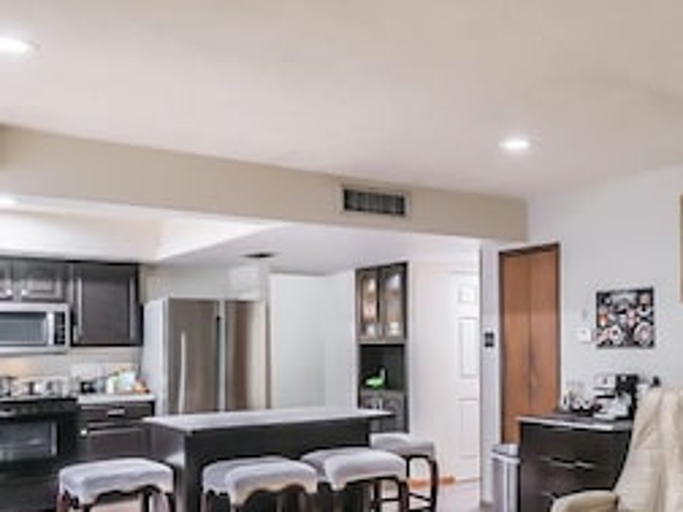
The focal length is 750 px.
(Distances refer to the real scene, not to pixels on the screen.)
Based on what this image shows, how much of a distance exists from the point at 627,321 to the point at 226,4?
341 centimetres

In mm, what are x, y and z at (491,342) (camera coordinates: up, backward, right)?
(-714, -5951, 1238)

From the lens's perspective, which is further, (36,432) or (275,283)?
(275,283)

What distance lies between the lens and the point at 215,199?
4602 millimetres

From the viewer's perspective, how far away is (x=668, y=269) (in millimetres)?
4603

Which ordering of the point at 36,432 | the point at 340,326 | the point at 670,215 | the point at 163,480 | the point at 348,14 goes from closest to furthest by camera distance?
the point at 348,14 → the point at 163,480 → the point at 670,215 → the point at 36,432 → the point at 340,326

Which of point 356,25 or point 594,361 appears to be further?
point 594,361

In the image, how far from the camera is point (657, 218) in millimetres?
4708

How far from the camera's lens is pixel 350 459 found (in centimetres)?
397

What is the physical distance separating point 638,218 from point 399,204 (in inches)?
63.0

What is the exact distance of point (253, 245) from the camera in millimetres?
6277

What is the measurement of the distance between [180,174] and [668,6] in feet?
9.37

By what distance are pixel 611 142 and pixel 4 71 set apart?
292 centimetres

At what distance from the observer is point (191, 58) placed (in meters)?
3.06

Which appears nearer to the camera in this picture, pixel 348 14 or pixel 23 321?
pixel 348 14

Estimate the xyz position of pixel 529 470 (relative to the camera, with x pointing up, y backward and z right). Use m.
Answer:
(-1.45, -4.85, 1.28)

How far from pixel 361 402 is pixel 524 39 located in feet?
19.0

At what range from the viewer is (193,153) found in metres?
4.52

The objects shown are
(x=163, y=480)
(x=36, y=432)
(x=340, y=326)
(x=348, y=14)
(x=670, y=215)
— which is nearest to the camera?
(x=348, y=14)

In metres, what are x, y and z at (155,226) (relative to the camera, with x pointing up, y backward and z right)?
(0.23, -7.10, -1.61)

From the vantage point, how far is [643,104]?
11.3 feet

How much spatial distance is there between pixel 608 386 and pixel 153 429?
288 centimetres

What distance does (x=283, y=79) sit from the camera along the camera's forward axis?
10.7ft
